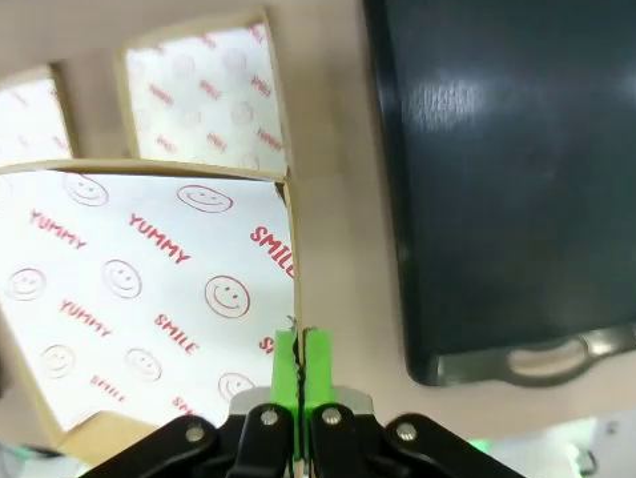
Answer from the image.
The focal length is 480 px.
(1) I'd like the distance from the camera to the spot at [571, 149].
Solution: Approximately 375mm.
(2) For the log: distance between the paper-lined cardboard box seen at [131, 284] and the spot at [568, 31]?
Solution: Approximately 384mm.
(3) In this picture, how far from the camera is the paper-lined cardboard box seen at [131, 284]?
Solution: Approximately 152mm.
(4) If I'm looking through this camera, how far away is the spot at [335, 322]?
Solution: Approximately 451mm.
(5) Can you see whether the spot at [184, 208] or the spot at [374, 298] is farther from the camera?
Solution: The spot at [374, 298].
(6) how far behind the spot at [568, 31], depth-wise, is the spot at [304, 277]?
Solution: Approximately 95mm.
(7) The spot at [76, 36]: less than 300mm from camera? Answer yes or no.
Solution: No.
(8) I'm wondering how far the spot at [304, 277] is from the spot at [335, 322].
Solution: Approximately 55mm.
